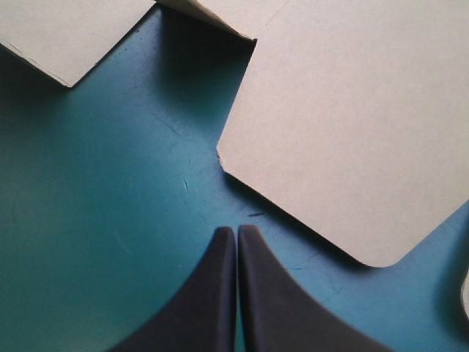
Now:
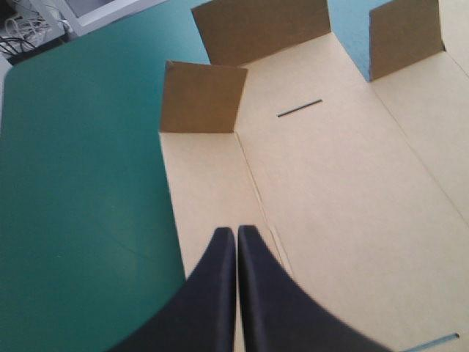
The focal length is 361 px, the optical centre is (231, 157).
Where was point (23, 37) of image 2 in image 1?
out of view
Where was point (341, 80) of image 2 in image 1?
out of view
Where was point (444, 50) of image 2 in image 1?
out of view
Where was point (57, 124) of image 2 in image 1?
out of view
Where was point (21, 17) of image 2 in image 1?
out of view
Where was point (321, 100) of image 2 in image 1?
out of view
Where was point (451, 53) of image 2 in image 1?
out of view
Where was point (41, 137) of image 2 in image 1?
out of view
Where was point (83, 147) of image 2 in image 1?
out of view
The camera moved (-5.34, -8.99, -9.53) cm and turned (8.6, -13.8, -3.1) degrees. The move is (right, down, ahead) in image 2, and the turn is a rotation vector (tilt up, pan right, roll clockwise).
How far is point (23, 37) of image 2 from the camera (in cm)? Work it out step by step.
In image 1: out of view, so can't triangulate
Depth ≈ 197.3 cm
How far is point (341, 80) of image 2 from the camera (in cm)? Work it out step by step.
In image 1: out of view, so can't triangulate
Depth ≈ 47.2 cm
